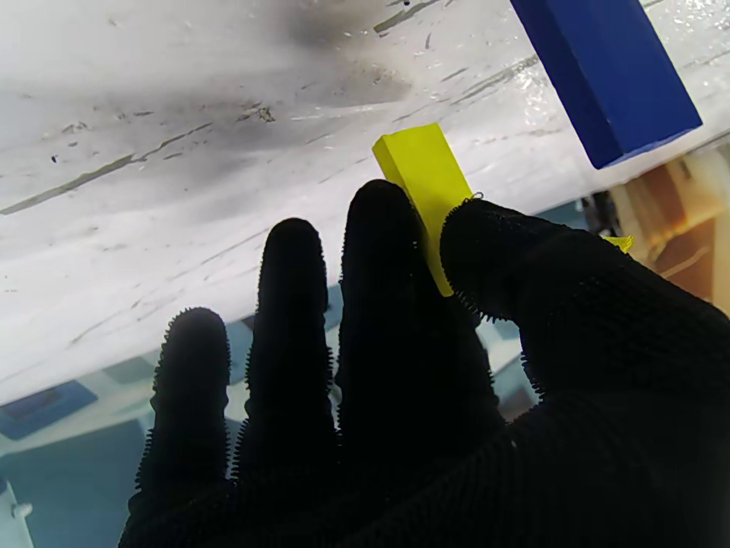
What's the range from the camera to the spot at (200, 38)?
2.8 inches
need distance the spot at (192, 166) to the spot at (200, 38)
1.6 inches
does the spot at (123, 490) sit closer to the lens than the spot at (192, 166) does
no
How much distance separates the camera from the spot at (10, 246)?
4.3 inches
